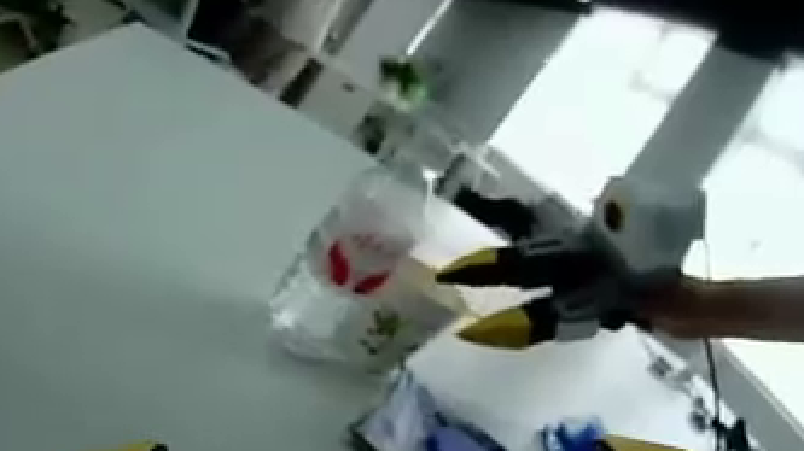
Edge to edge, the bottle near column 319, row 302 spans 2.3 in.
